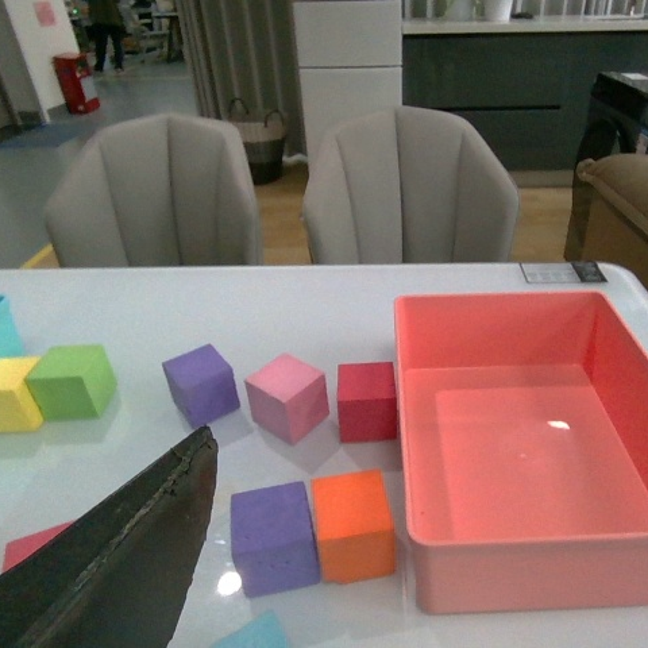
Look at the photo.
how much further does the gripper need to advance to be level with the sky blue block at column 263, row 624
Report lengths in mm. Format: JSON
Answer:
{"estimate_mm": 160}
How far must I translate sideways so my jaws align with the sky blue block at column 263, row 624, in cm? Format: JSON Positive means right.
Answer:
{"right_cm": -10.7}
